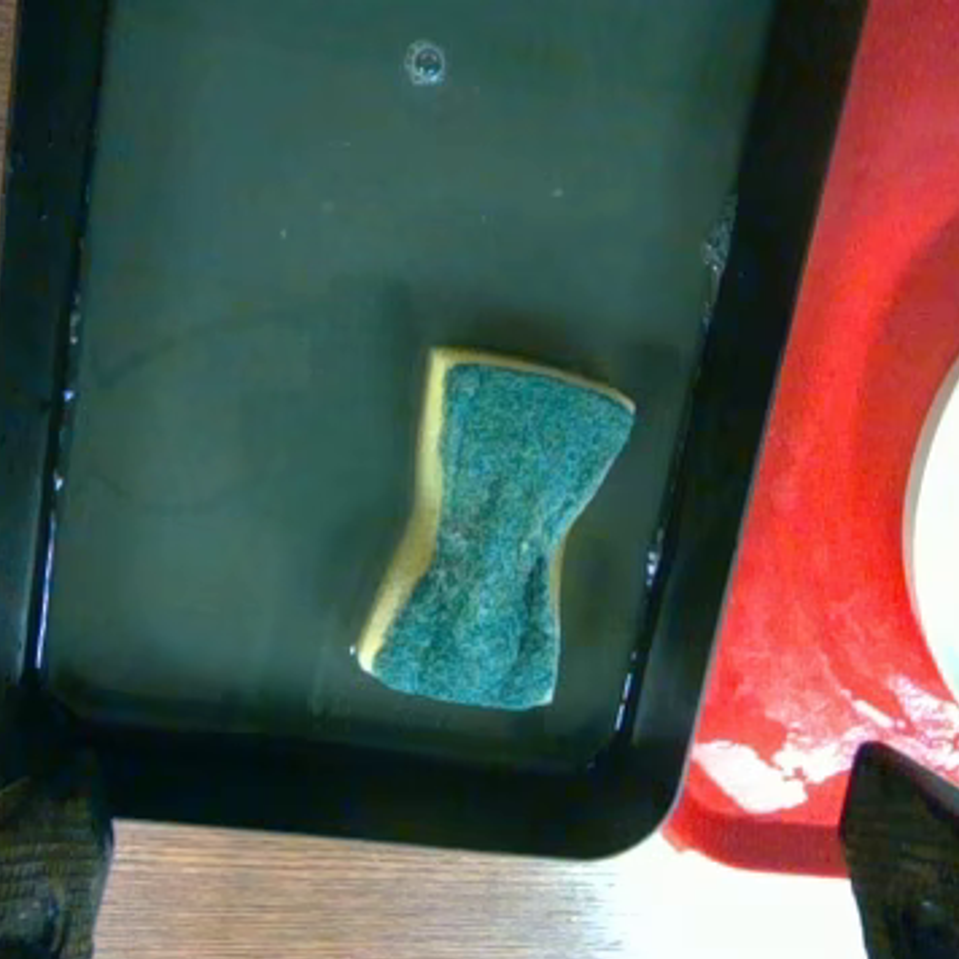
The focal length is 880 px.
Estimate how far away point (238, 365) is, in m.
0.241
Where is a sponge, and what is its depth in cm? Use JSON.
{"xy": [494, 540], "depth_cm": 23.0}
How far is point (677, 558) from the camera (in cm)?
25.7
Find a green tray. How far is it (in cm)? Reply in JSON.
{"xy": [373, 243], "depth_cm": 24.0}
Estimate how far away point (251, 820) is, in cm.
23.0
